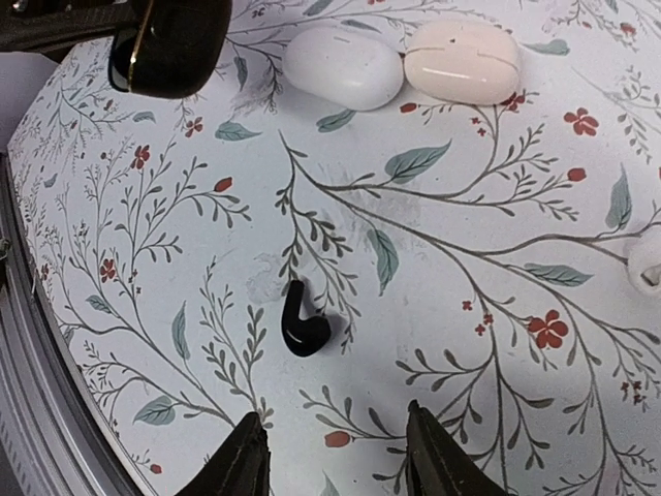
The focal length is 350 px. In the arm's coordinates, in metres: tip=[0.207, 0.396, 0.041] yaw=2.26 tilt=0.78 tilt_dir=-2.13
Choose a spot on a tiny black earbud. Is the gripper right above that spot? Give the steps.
Tiny black earbud: pixel (306, 336)
Going straight down, the gripper lands at: (364, 406)
Gap right in the image ≈ -0.020 m
Gap up in the image ≈ 0.028 m
Image right, in the arm's axes = (cos(yaw), sin(yaw)) = (cos(2.26), sin(2.26)) = (-0.636, 0.772)
Image up, in the arm's axes = (-sin(yaw), cos(yaw)) = (-0.772, -0.636)
Move = gap right × image right + gap up × image up = -0.020 × (-0.636, 0.772) + 0.028 × (-0.772, -0.636) = (-0.009, -0.033) m
New position = tip + move = (0.207, 0.396) + (-0.009, -0.033) = (0.198, 0.363) m
Distance to move = √((-0.009)² + (-0.033)²) = 0.034 m
Lined up (within 0.02 m)? 0.034 ≥ 0.02, so no
